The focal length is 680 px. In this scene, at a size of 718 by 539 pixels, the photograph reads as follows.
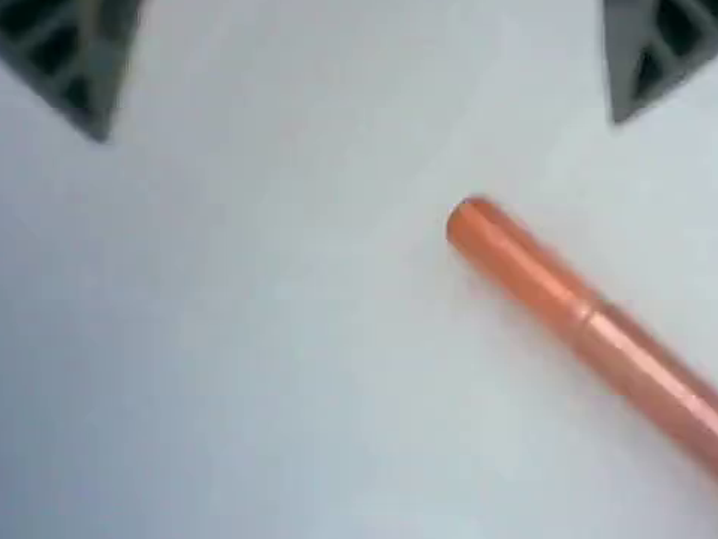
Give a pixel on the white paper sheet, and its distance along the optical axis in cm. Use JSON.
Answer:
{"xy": [196, 431], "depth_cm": 25.2}

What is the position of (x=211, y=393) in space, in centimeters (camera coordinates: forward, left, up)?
(24.5, 5.3, -4.4)

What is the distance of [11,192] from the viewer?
0.210 m

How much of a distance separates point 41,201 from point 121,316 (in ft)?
0.150

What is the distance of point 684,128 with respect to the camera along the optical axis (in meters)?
0.212

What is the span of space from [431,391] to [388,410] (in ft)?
0.058

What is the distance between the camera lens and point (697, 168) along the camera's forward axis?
8.59 inches

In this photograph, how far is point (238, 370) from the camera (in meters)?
0.242

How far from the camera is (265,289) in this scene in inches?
9.01

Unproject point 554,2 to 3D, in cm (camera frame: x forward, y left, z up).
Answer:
(19.5, -5.7, 7.7)

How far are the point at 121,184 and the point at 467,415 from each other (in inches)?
5.73

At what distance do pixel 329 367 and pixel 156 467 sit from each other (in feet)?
0.254

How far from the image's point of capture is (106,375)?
24.0 cm

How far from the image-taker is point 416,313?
235mm

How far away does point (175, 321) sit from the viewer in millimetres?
232
